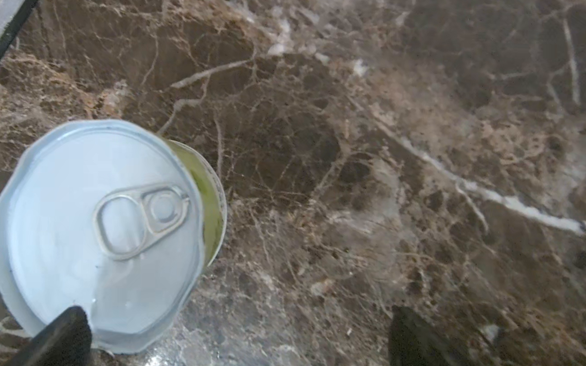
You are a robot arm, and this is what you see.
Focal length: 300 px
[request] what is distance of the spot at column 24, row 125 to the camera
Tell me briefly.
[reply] 143 mm or so.
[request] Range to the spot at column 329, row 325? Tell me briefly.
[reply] Depth: 166 mm.
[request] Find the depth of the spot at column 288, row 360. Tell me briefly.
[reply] Roughly 164 mm.
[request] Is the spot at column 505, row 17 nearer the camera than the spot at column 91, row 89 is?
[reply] nope
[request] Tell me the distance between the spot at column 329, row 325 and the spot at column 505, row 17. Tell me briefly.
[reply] My estimate is 174 mm.
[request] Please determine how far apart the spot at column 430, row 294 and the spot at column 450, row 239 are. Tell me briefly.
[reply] It's about 28 mm.
